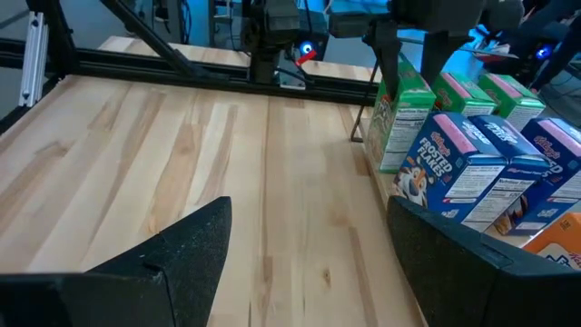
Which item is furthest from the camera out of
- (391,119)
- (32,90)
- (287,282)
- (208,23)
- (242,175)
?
(208,23)

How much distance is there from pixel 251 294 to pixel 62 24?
54.2cm

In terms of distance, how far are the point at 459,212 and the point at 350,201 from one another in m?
0.15

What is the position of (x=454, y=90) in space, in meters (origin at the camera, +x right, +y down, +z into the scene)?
(0.194, -0.082, 0.344)

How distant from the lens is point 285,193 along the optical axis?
40.8cm

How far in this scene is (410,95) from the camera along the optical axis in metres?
0.32

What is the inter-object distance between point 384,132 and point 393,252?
15.1cm

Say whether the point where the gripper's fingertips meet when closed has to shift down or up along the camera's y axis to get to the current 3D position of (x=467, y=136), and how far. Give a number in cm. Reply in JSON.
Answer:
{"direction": "up", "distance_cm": 4.0}

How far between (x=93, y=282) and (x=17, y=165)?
46.8cm

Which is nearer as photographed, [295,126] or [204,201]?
[204,201]

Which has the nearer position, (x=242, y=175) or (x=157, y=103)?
(x=242, y=175)

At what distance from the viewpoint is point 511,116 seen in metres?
0.35

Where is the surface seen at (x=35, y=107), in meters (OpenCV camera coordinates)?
(-0.405, -0.085, 0.466)

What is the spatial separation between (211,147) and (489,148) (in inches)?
14.00

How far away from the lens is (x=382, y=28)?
29.2 cm

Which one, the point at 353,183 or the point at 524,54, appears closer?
the point at 353,183

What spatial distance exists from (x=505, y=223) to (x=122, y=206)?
456 mm

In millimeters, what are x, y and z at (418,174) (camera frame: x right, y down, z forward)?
(135, 15, 309)

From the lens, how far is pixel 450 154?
0.863ft

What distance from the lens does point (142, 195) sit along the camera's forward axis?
371 mm

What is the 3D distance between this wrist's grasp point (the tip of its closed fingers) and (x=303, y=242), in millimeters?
258

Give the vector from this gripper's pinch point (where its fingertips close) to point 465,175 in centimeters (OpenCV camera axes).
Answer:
(14.2, -0.5, 14.5)

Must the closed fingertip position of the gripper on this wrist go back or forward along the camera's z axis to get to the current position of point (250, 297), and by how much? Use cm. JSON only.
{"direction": "forward", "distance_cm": 19.1}

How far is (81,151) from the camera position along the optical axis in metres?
0.41

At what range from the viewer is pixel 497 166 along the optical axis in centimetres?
25.0

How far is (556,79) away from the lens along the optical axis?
307.5 cm

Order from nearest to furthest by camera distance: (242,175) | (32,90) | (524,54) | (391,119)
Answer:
(391,119), (242,175), (32,90), (524,54)
